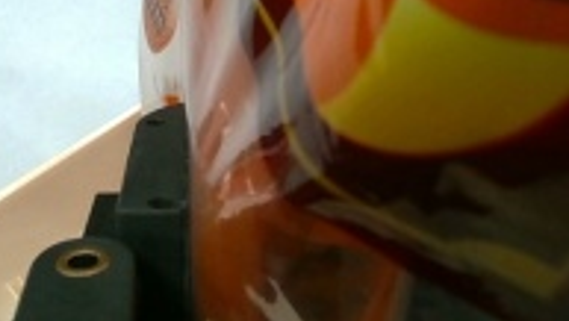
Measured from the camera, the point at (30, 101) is 10.8 inches away.
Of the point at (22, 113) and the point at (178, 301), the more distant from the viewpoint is the point at (22, 113).
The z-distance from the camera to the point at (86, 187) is 7.9 inches.
